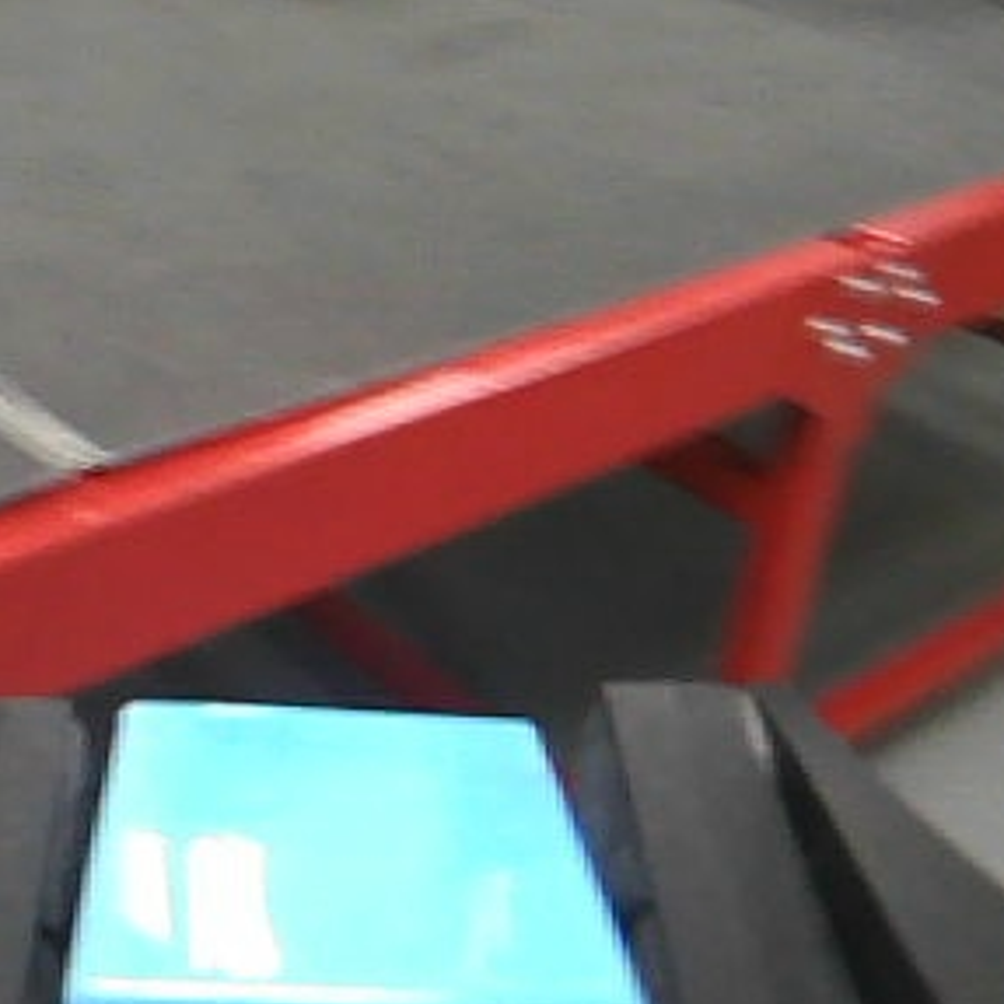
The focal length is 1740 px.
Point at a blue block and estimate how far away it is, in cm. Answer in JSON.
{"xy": [351, 918], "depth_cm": 9.3}
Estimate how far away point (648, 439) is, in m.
1.08
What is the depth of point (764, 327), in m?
1.12
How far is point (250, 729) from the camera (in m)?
0.11
